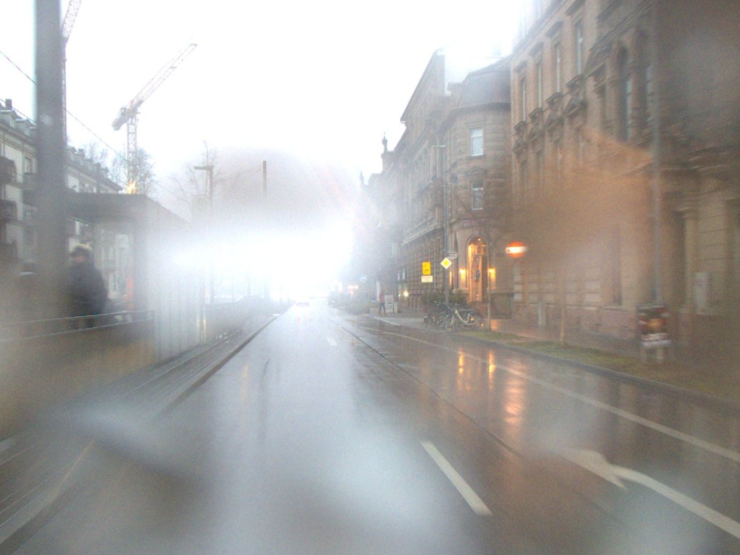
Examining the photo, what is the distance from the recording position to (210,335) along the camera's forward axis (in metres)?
21.6

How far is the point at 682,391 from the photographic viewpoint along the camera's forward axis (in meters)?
15.0

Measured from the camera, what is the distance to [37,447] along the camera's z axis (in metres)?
7.09

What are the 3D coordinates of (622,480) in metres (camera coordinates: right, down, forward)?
(2.16, 1.66, 7.61)

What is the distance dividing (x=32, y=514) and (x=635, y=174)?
21213 millimetres

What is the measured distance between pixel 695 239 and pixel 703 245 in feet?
0.78

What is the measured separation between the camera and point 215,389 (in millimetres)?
13934

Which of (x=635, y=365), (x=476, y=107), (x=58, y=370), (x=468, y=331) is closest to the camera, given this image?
(x=58, y=370)

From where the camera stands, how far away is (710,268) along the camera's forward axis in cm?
2278

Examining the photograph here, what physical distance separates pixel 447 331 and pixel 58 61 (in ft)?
118

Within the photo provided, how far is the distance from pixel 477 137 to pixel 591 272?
28.1m

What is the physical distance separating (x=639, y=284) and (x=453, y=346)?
17.6 metres

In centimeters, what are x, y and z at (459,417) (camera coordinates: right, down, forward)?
(442, 668, 4395)

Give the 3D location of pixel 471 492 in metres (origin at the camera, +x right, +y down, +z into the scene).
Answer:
(0.81, 1.63, 7.02)

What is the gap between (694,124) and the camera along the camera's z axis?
15.3m

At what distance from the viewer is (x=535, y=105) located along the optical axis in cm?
4068

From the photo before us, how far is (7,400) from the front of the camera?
6.66m

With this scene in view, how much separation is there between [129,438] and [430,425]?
3784 centimetres

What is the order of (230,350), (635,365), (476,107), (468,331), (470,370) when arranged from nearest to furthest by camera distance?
(635,365), (230,350), (468,331), (470,370), (476,107)

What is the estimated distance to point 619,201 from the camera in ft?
88.9

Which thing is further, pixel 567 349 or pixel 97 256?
pixel 567 349

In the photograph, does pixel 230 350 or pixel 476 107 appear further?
pixel 476 107

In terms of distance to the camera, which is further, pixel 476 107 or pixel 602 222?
pixel 476 107
